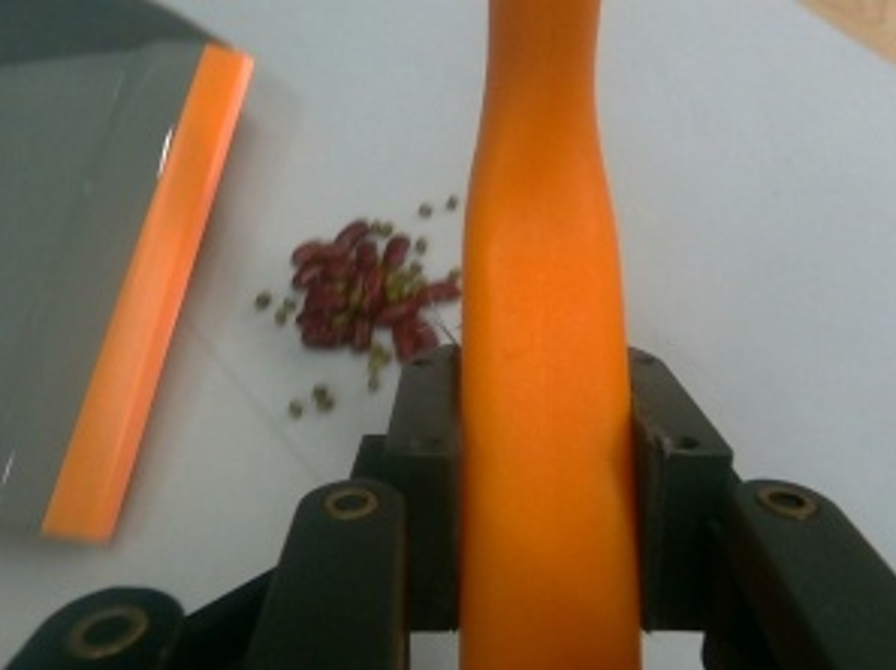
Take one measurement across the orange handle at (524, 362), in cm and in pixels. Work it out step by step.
True size ~ 2.2 cm
Opposite edges: (463, 362), (625, 362)
Size in the image = 625 - 463 = 162 px
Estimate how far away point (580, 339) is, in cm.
8.8
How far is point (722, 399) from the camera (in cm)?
21.8
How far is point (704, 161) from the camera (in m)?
0.260
